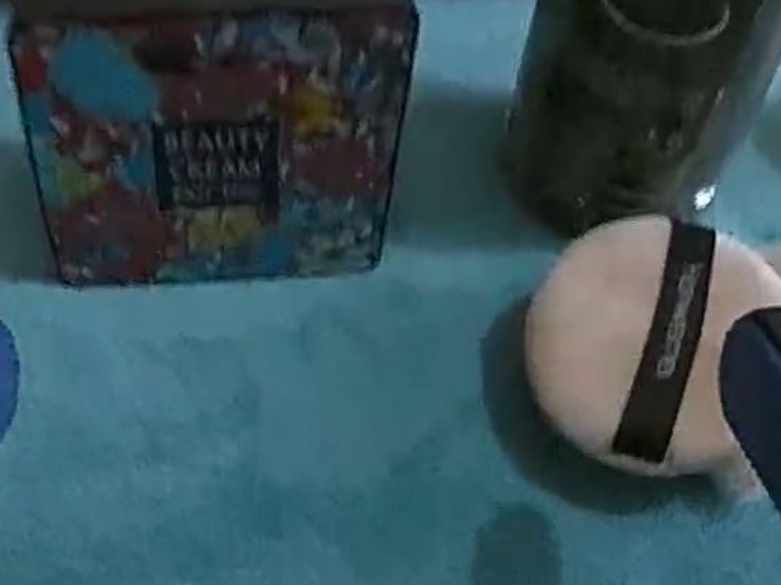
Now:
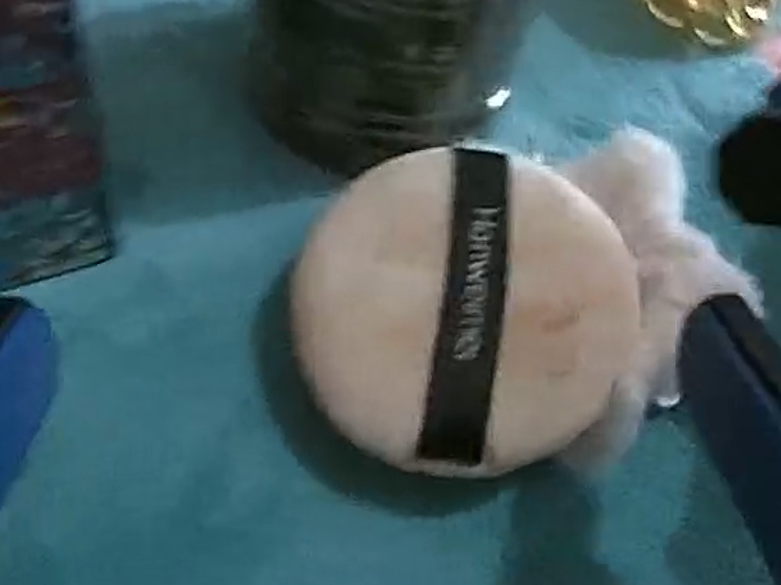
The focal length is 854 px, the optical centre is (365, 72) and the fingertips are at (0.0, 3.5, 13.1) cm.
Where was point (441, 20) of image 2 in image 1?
[678, 111]
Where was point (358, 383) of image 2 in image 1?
[571, 386]
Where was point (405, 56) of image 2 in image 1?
[645, 138]
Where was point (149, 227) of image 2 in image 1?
[406, 250]
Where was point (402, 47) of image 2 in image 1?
[644, 131]
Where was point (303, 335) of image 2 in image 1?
[532, 343]
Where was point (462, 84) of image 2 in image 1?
[683, 171]
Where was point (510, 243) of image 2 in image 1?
[708, 294]
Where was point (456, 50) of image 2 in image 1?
[685, 140]
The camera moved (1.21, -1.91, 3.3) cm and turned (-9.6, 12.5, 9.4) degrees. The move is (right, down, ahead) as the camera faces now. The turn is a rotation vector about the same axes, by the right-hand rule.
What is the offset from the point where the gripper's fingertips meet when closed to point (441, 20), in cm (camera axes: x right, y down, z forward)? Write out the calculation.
In image 1: (678, 111)
Lens distortion: small
With the camera's turn undone = (678, 111) rotated by (9.6, -12.5, -9.4) degrees = (472, -66)
Parallax in y = -66 - 20 = -86 px
Pixels from centre = -66 - 72 = -138 px
Depth = (focal length * move down - pixels from centre * move ahead) / parallax = (854 * (-1.91) - (-138) * 3.3) / (-86) = (-1631.14 - (-455.4)) / (-86) = -1175.74 / (-86) = 13.7 cm
Right of the camera = (x - centre x) * depth / focal length = (441 - 365) * 13.7 / 854 = 1.2 cm
Down from the camera = (y - centre y) * depth / focal length = (20 - 72) * 13.7 / 854 = -0.8 cm
From the fingertips = (right, down, depth) - fingertips = (1.2, -0.8, 13.7) - (0.0, 3.5, 13.1) = (1.2, -4.3, 0.6) cm
Would closing now pinch that exact spot? no
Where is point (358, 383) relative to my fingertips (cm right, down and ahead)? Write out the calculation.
In image 1: (571, 386)
Lens distortion: noticeable, but triangulation still works here
With the camera's turn undone = (571, 386) rotated by (9.6, -12.5, -9.4) degrees = (410, 205)
Parallax in y = 205 - 383 = -178 px
Pixels from centre = 205 - 72 = 133 px
Depth = (focal length * move down - pixels from centre * move ahead) / parallax = (854 * (-1.91) - 133 * 3.3) / (-178) = (-1631.14 - 438.9) / (-178) = -2070.04 / (-178) = 11.6 cm
Right of the camera ≈ -0.1 cm
Down from the camera ≈ 4.4 cm
From the fingertips = (right, down, depth) - fingertips = (-0.1, 4.4, 11.6) - (0.0, 3.5, 13.1) = (-0.1, 0.9, -1.5) cm
Would closing now pinch that exact spot? yes
